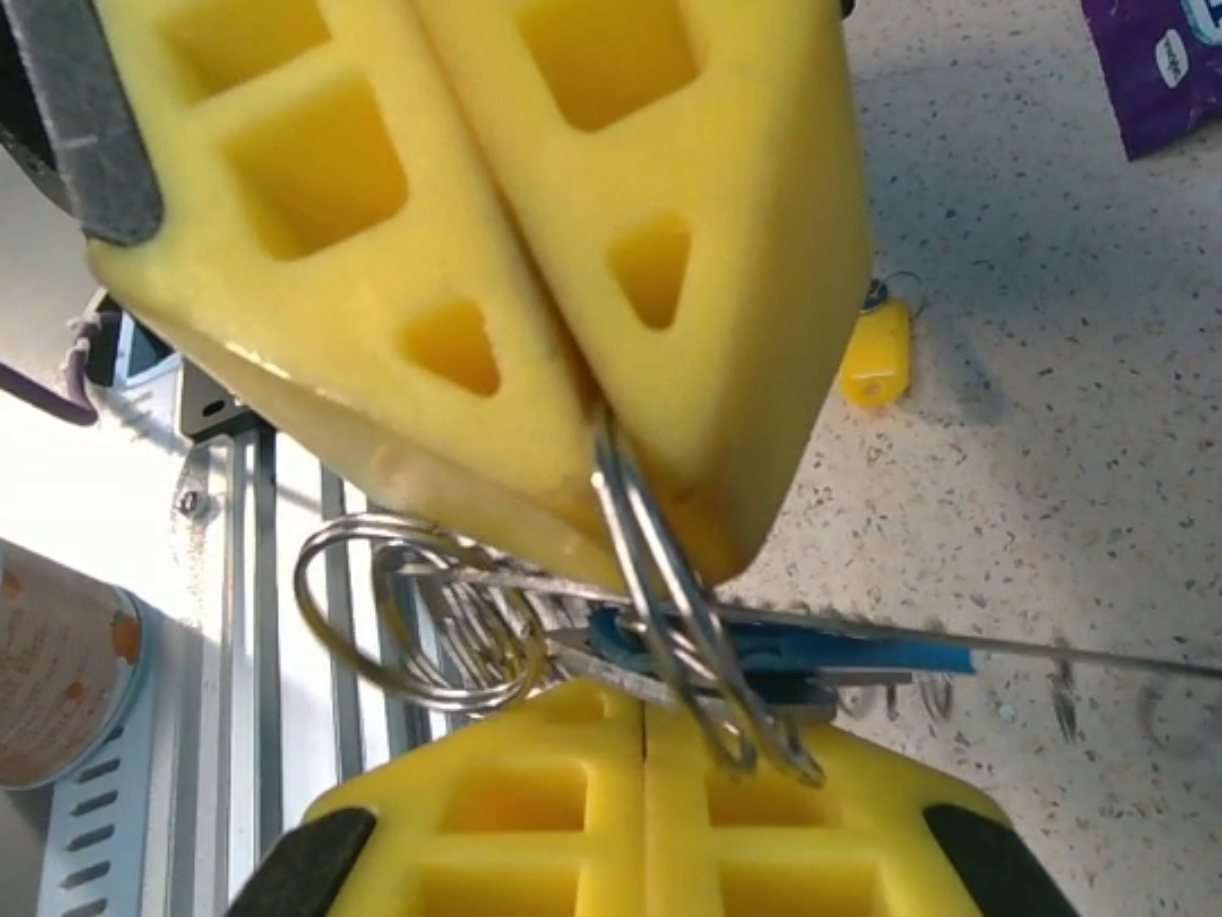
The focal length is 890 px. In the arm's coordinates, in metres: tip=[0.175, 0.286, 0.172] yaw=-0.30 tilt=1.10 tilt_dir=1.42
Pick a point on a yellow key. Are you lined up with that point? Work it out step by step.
Yellow key: pixel (876, 354)
Going straight down, the gripper lands at: (645, 711)
Gap right in the image ≈ 0.035 m
Gap up in the image ≈ 0.147 m
Image right, in the arm's axes = (cos(yaw), sin(yaw)) = (cos(-0.30), sin(-0.30)) = (0.955, -0.296)
Image up, in the arm's axes = (-sin(yaw), cos(yaw)) = (0.296, 0.955)
Move = gap right · image right + gap up · image up = 0.035 · (0.955, -0.296) + 0.147 · (0.296, 0.955) = (0.077, 0.130) m
Goal = tip + move = (0.175, 0.286) + (0.077, 0.130) = (0.252, 0.416) m
Distance to move = √(0.077² + 0.130²) = 0.151 m
Lined up (within 0.02 m)? 0.151 ≥ 0.02, so no
